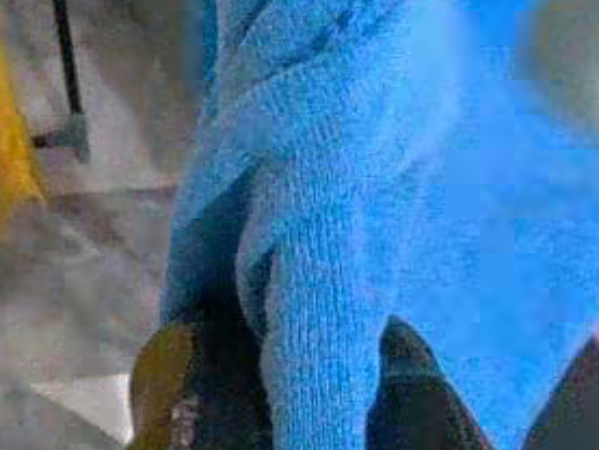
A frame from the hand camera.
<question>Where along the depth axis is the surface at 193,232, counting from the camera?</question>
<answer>~8.4cm</answer>
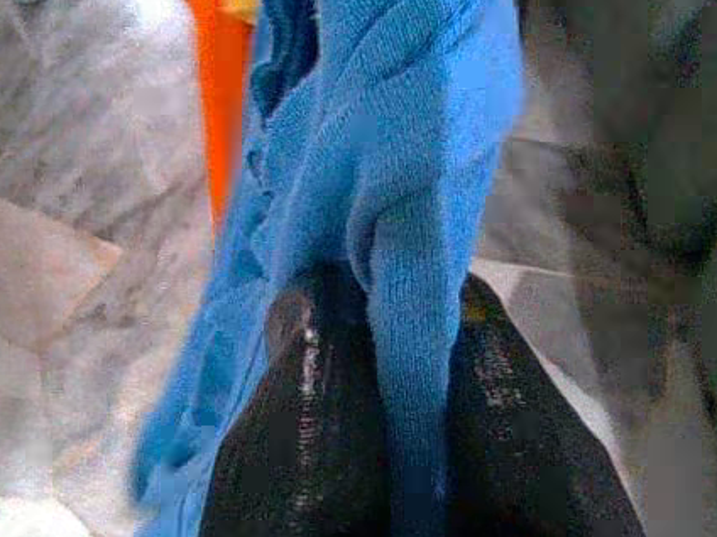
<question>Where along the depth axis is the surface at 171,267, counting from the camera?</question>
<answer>~96.5cm</answer>
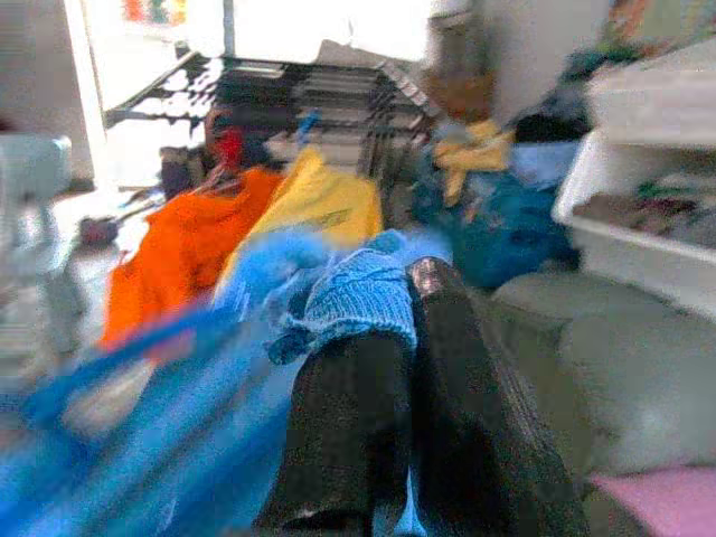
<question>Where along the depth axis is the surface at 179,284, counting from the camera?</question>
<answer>~62.2cm</answer>
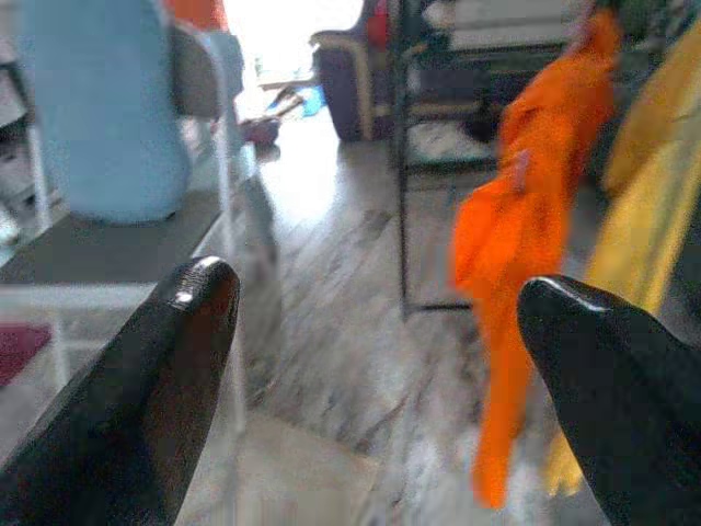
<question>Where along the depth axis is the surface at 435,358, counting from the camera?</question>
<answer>~100.8cm</answer>
